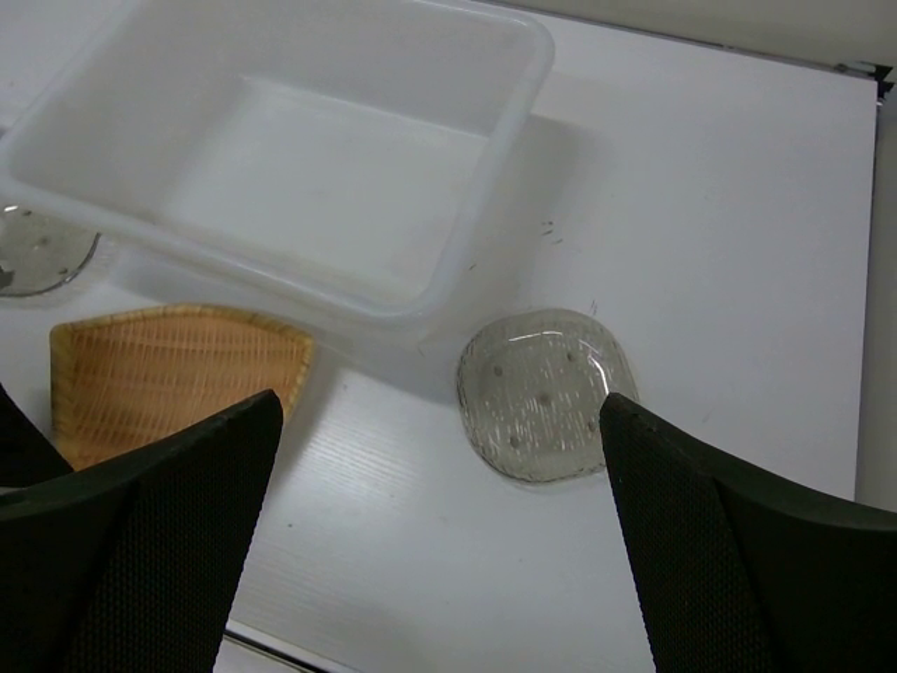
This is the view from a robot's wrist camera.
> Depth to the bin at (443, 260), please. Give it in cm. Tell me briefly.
Close to 38.3 cm.
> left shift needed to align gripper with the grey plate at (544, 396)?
no
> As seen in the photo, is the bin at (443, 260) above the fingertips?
Yes.
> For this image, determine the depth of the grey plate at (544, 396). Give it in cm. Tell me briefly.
Roughly 46.5 cm.
